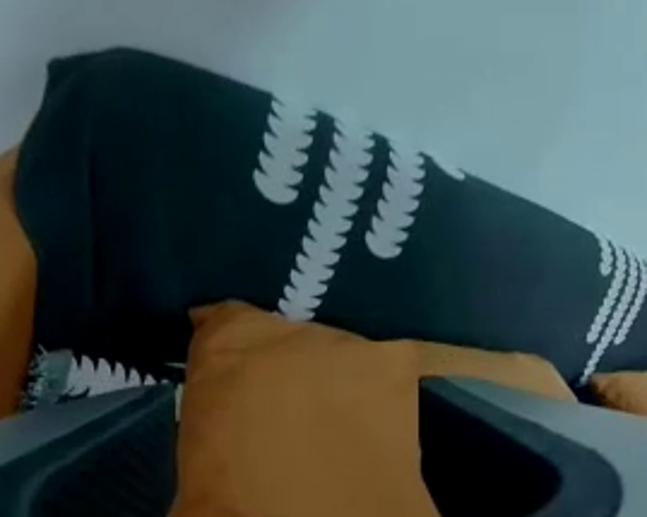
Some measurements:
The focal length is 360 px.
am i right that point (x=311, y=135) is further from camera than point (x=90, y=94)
Yes
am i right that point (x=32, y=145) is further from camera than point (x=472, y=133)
No
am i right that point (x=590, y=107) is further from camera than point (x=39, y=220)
Yes
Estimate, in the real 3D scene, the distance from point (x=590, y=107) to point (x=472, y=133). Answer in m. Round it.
0.20 meters
